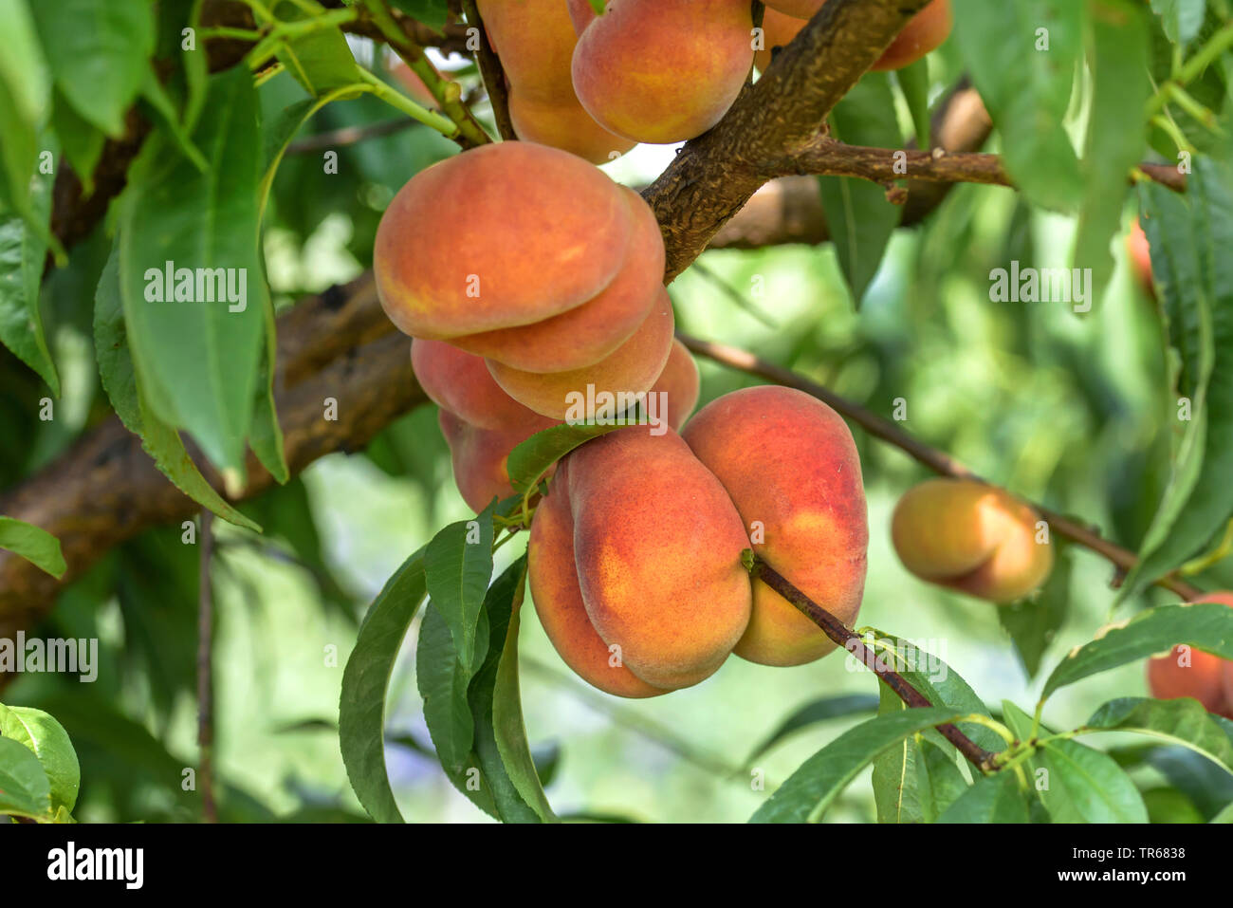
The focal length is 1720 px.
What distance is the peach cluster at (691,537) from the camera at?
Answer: approximately 416 mm
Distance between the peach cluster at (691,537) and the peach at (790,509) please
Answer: approximately 29 mm
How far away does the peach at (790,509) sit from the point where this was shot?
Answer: approximately 429 mm
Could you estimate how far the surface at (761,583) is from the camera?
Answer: approximately 434 mm
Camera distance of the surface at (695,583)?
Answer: approximately 415 mm
